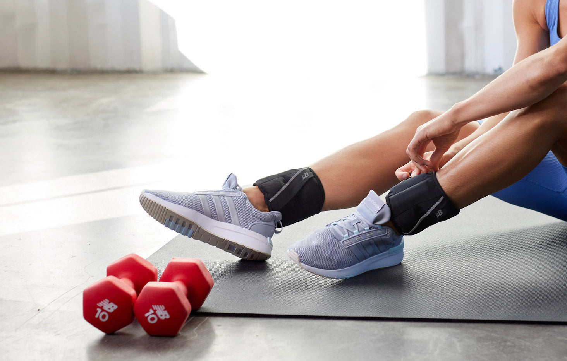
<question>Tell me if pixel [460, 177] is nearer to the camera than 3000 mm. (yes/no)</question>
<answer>Yes.</answer>
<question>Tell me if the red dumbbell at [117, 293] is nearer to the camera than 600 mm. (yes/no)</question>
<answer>No.</answer>
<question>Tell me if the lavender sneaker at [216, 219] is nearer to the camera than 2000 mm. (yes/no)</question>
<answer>Yes.</answer>
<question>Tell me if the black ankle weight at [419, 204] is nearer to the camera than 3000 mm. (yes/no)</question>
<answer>Yes.</answer>
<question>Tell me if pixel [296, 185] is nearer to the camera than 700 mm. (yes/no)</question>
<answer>No.</answer>
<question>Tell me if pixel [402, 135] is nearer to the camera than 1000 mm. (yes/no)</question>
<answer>No.</answer>
